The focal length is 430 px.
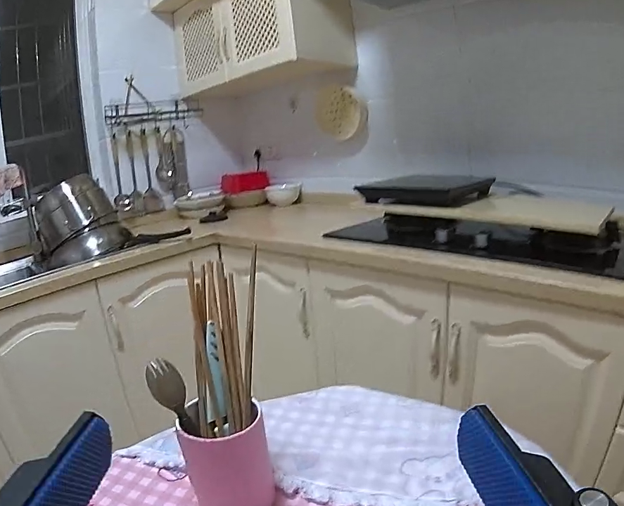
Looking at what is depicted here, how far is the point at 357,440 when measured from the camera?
473mm

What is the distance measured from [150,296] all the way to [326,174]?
35.06 inches

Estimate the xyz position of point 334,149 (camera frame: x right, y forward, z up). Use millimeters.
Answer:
(93, 1720, 419)

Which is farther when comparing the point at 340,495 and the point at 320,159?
the point at 320,159

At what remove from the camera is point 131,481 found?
1.364 ft

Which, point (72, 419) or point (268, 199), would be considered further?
point (268, 199)

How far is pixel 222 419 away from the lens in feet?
1.274

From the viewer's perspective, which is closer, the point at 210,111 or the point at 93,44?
the point at 93,44

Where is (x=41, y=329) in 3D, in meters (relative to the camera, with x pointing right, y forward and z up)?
(-0.732, 1.004, -0.196)

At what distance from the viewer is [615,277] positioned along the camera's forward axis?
2.206 feet

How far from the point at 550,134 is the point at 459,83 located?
339 mm

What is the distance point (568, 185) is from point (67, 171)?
6.083 feet

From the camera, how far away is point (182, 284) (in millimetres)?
1333

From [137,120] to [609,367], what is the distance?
1.845m

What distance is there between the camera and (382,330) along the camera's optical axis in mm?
1013

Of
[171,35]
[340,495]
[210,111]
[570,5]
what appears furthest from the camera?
[210,111]

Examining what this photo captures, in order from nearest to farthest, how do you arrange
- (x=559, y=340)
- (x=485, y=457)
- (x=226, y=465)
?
(x=485, y=457) < (x=226, y=465) < (x=559, y=340)

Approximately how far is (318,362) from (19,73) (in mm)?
1610

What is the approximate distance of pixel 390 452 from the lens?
0.444 m

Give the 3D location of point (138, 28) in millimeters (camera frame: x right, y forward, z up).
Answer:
(-746, 1641, 1019)

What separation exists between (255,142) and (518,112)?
1.251 m

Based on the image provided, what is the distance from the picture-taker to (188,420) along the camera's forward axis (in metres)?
0.372

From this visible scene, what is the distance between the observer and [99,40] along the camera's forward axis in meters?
1.530
